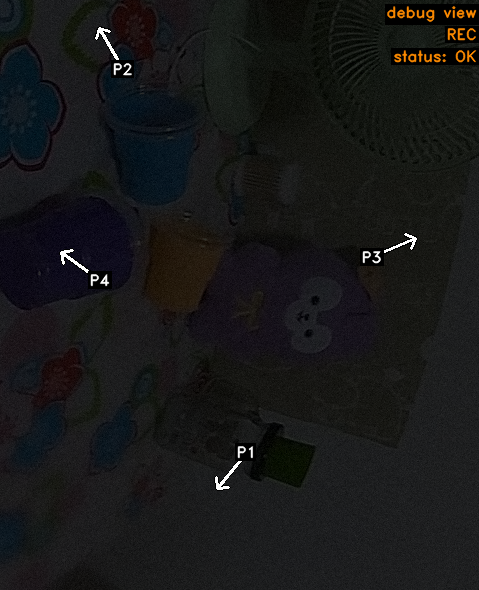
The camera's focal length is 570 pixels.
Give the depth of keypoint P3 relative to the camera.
about 26.8 inches
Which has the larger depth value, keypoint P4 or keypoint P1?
keypoint P1
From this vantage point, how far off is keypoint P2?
about 15.0 inches
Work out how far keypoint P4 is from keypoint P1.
about 24.0 inches
